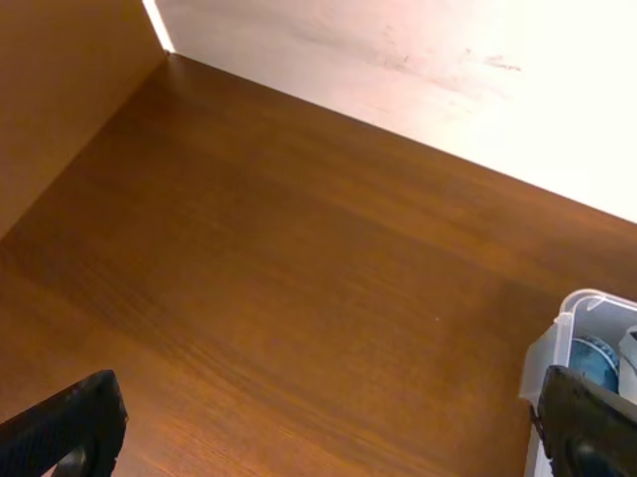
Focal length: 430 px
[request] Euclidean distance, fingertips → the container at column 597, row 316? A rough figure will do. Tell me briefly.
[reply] About 393 mm straight-line.
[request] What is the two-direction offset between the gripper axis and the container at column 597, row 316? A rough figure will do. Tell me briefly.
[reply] It's 243 mm right and 168 mm down.
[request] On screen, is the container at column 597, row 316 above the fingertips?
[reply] Yes.
